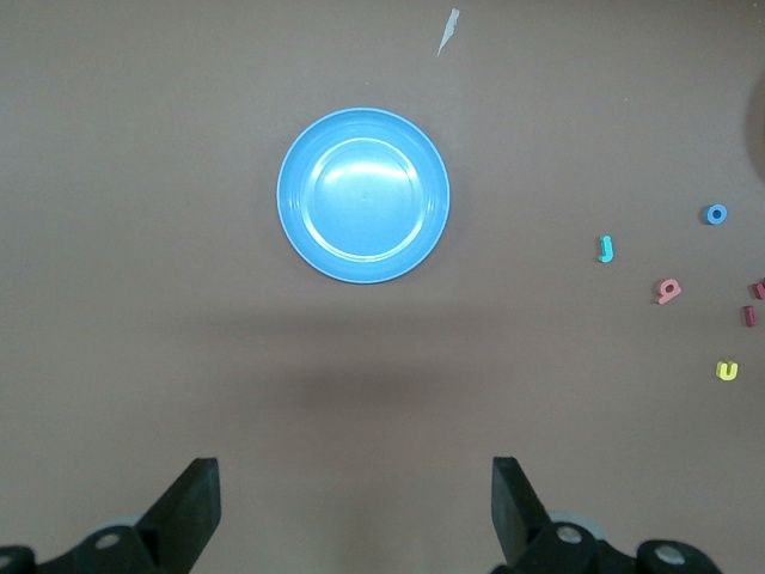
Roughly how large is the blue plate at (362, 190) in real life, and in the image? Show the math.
True span: about 19.8 cm
Edges: (363, 108), (363, 282)
Span in pixels = 282 - 108 = 174 px
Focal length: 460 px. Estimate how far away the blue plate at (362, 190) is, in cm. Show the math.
Depth = focal length * true span / span in pixels = 460 * 19.8 / 174 = 52.3 cm
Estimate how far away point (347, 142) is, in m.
0.533
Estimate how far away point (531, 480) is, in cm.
62.5
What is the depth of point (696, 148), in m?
0.565
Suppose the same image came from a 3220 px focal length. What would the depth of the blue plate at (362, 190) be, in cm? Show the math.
Depth = focal length * true span / span in pixels = 3220 * 19.8 / 174 = 366.4 cm
